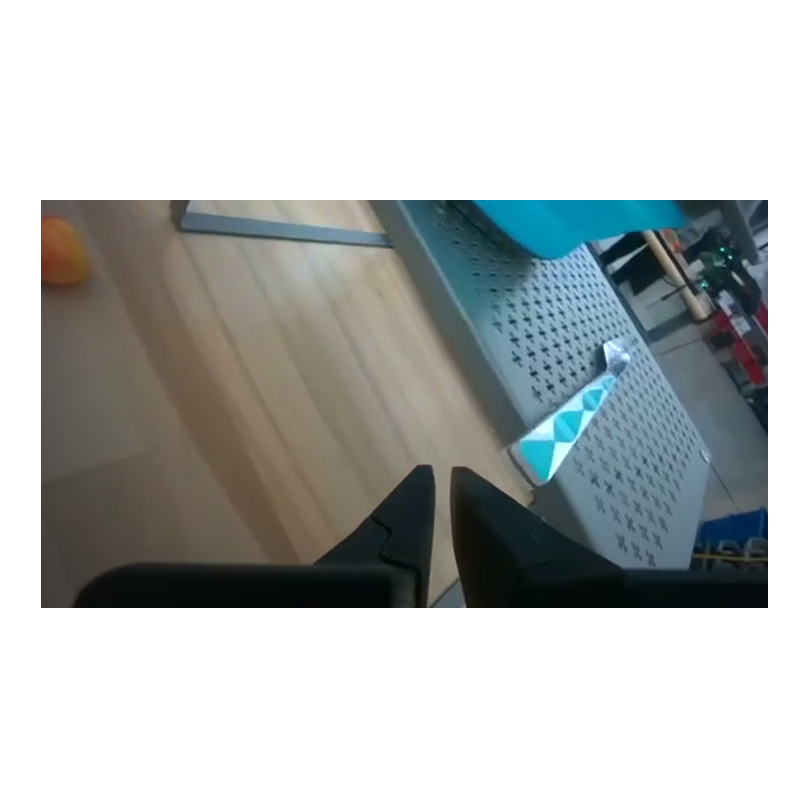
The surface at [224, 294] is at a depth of 28.0 centimetres.
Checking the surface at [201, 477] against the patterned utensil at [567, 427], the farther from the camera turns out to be the surface at [201, 477].
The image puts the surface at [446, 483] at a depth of 33.8 centimetres.
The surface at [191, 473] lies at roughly 21.8 centimetres from the camera.
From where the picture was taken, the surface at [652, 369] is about 30.1 centimetres away.
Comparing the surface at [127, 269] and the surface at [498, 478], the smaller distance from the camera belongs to the surface at [127, 269].
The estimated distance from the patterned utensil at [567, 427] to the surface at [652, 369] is 19.8 centimetres.
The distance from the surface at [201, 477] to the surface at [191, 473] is 0.5 centimetres.
